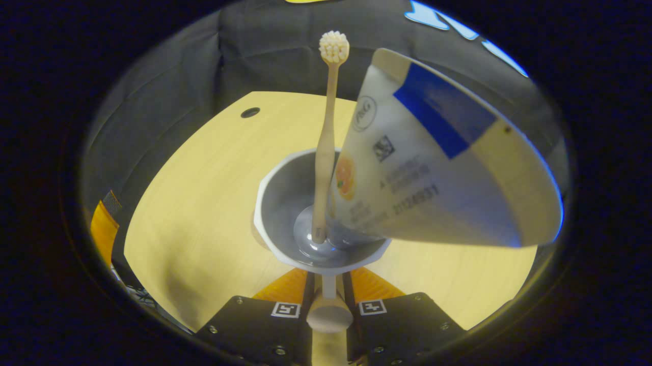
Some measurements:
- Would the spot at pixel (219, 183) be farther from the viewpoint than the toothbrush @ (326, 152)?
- Yes.
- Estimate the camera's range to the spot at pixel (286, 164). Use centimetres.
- About 9.3 centimetres.
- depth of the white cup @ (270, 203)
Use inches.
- About 3.7 inches.
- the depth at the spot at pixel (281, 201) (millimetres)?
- About 114 millimetres.
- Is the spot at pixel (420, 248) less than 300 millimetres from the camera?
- Yes.
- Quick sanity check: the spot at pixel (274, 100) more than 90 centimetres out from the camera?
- No.
